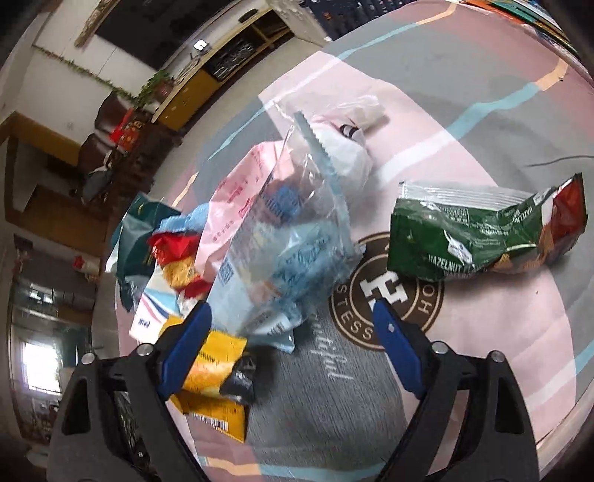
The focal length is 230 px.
| the point at (357, 344) depth estimate (m) | 0.141 |
| line length the point at (445, 354) to the point at (309, 61) (m) | 0.395 |
| the point at (277, 336) camera range (m) | 0.152 |
| depth to the point at (296, 383) (m) | 0.155 |
